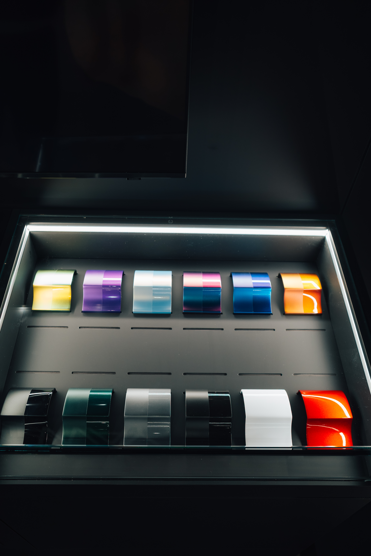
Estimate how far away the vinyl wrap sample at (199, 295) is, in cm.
109.1
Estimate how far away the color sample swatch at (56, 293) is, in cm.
108.3
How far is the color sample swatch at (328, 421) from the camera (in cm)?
89.9
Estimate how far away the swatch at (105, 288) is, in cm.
108.6
